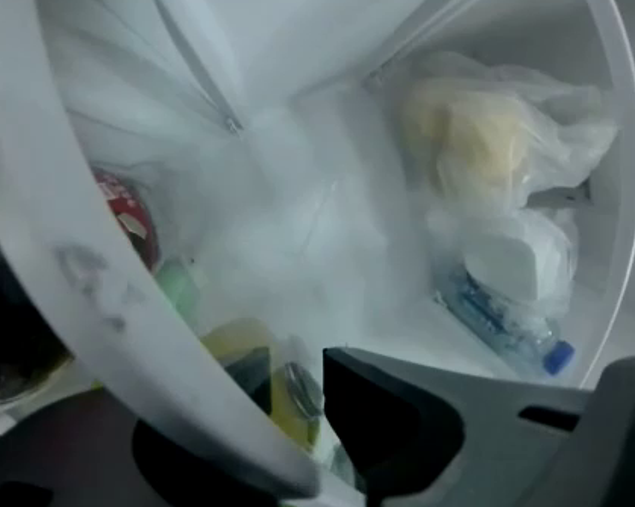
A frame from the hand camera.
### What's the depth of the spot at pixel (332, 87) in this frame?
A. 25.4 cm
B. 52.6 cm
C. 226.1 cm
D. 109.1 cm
A.

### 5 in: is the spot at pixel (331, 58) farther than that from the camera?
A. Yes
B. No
A.

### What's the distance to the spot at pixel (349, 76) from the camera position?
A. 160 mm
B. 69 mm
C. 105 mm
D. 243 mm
D.

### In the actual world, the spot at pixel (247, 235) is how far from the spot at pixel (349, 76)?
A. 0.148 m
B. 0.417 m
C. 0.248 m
C.

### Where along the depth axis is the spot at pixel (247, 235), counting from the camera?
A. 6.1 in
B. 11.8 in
B.

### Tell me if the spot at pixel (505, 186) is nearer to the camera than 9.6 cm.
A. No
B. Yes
A.

